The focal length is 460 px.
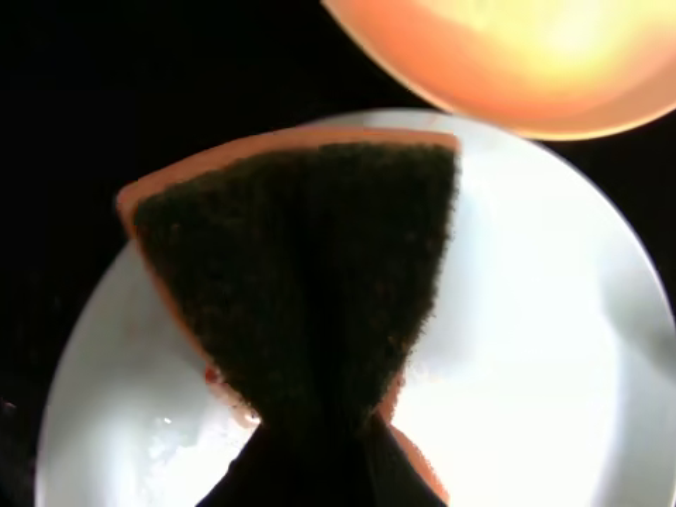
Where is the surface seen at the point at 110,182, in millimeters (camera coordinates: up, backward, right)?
(19, -118, -60)

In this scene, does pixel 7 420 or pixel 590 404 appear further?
pixel 590 404

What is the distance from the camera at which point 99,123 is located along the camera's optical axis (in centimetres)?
11.7

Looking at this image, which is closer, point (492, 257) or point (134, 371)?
point (134, 371)

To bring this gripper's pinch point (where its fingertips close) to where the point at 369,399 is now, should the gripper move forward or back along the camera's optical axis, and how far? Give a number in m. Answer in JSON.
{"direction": "back", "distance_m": 0.018}

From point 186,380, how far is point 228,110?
2.98 inches

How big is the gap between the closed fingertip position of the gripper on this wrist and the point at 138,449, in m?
0.060

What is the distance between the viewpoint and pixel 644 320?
158mm

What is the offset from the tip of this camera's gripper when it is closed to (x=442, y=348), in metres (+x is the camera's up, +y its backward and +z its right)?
(0.004, -0.050, 0.037)

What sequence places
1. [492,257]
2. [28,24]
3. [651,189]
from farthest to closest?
[651,189] → [492,257] → [28,24]

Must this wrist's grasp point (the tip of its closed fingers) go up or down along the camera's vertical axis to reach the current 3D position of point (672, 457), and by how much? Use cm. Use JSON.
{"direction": "down", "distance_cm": 3.8}

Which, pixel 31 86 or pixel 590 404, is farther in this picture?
pixel 590 404

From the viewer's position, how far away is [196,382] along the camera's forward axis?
125 mm

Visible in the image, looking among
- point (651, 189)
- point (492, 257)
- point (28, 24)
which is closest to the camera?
point (28, 24)

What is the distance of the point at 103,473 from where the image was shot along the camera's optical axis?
0.120 m

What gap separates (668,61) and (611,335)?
0.096m

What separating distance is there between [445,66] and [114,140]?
97 mm

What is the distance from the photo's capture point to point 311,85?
0.431 feet

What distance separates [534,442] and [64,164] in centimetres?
16.7

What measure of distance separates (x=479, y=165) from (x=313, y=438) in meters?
0.098

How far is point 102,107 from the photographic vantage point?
11.7cm

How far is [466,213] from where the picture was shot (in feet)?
0.467

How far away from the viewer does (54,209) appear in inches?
4.53

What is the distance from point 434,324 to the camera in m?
0.144

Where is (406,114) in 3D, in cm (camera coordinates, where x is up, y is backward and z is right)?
(3.9, -13.0, 1.9)

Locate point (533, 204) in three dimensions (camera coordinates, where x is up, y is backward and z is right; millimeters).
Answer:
(15, -145, 61)

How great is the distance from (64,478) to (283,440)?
8.3cm
